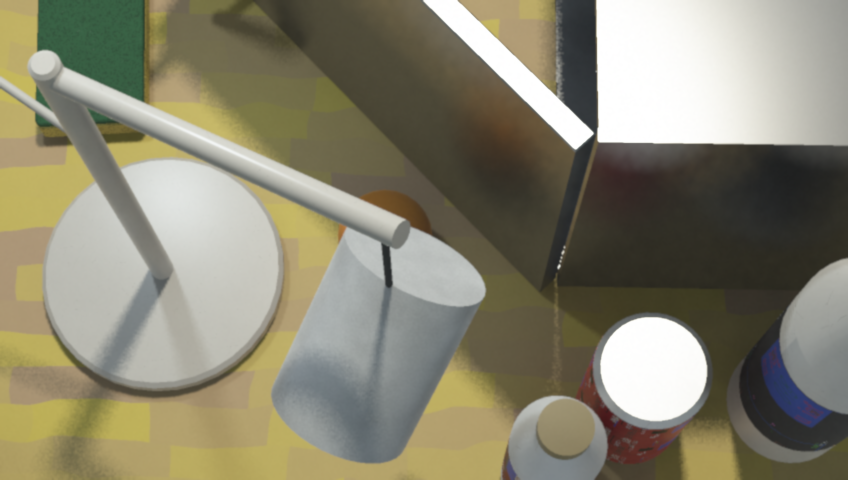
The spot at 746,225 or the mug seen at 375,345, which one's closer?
the mug seen at 375,345
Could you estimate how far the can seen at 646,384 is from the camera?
82.1 centimetres
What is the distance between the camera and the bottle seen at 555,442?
77.5 centimetres
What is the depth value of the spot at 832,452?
93.1 centimetres
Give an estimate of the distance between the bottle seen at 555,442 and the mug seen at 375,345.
14.8 centimetres
